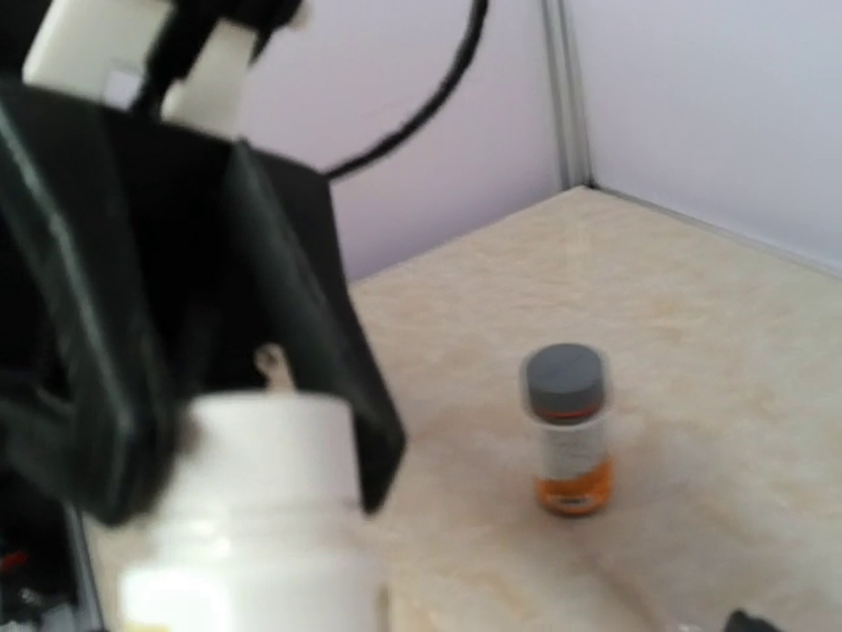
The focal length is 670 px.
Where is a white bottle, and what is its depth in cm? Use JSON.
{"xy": [255, 527], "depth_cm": 6.8}
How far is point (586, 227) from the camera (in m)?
0.80
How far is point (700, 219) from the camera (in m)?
0.79
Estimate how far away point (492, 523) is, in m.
0.44
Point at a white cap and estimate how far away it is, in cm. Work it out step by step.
Pixel: (258, 450)
Edge pixels: (251, 393), (258, 508)
Span in the image = √((258 − 251)² + (508 − 393)²) = 115 px
Actual span ≈ 1.3 cm
Depth = focal length × actual span / span in the image = 670 × 1.3 / 115 = 7.6 cm
